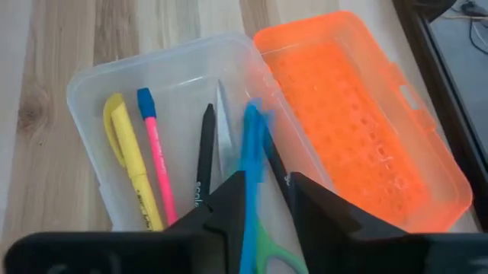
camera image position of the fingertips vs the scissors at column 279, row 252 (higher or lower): Higher.
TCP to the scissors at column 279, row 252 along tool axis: 3.7 cm.
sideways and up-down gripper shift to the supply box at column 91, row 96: Left 11.0 cm; up 2.6 cm.
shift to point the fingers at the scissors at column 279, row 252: Right 1.3 cm; down 7.9 cm.
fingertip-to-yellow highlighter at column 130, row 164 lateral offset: Left 8.8 cm.
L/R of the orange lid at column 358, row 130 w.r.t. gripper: Right.
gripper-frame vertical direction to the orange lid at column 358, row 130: Down.
